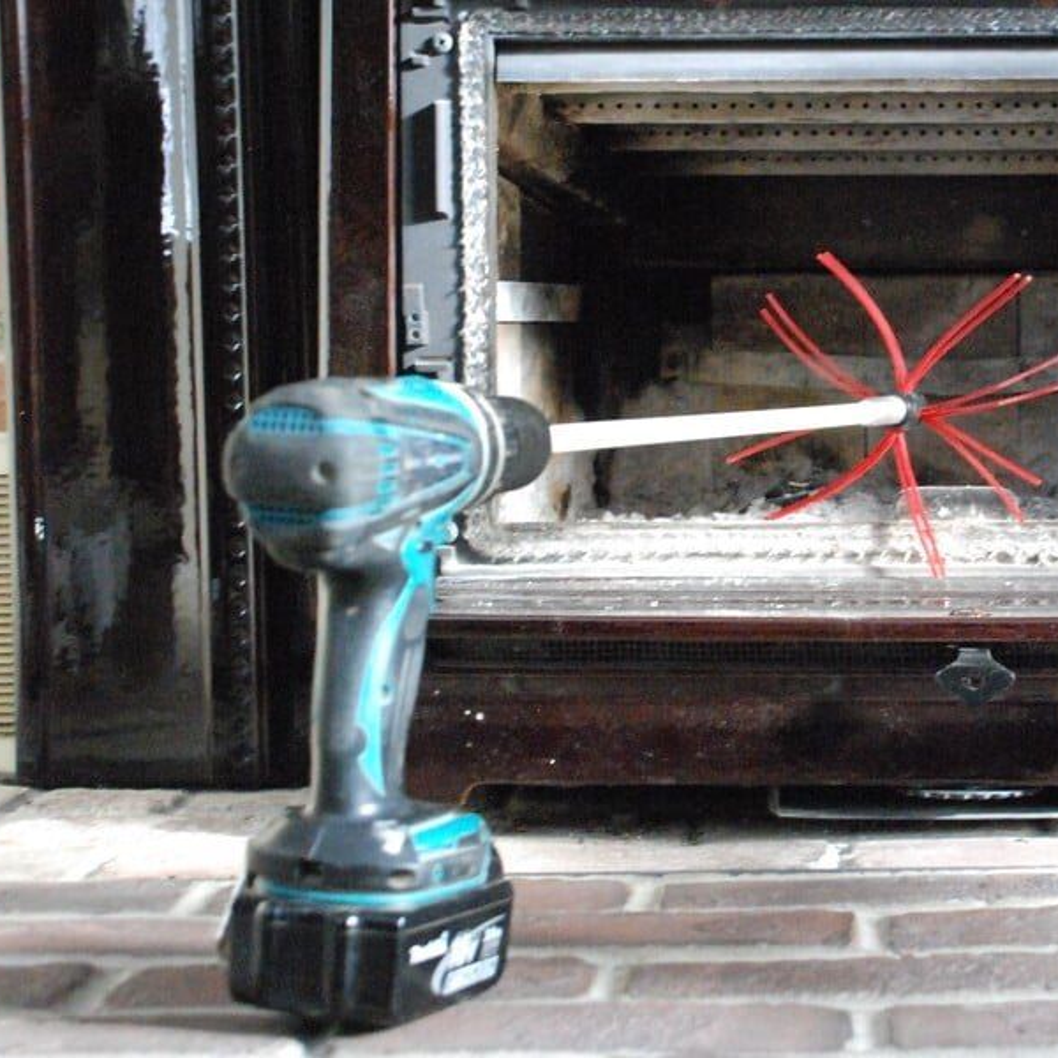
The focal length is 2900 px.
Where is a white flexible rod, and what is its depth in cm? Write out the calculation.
Position in the image: (722, 425)
Edges: (552, 443), (908, 409)
Span in pixels = sqrt((908 - 552)^2 + (443 - 409)^2) = 358 px
Physical span ≈ 15.9 cm
Distance from the camera = focal length * physical span / span in pixels = 2900 * 15.9 / 358 = 128.8 cm
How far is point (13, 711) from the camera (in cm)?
147.1
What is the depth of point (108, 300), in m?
1.414
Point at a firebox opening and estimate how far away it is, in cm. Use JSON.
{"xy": [937, 212], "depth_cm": 165.1}
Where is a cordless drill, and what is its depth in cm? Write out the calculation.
Position in the image: (362, 840)
Edges: (362, 1025), (381, 383)
Span in pixels = sqrt((381 - 362)^2 + (1025 - 383)^2) = 642 px
Physical span ≈ 23.4 cm
Distance from the camera = focal length * physical span / span in pixels = 2900 * 23.4 / 642 = 105.7 cm
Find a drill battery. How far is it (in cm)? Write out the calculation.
Position in the image: (365, 953)
Edges: (224, 960), (506, 946)
Span in pixels = sqrt((506 - 224)^2 + (960 - 946)^2) = 282 px
Physical span ≈ 10.2 cm
Distance from the camera = focal length * physical span / span in pixels = 2900 * 10.2 / 282 = 104.9 cm
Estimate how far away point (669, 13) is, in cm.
130.4
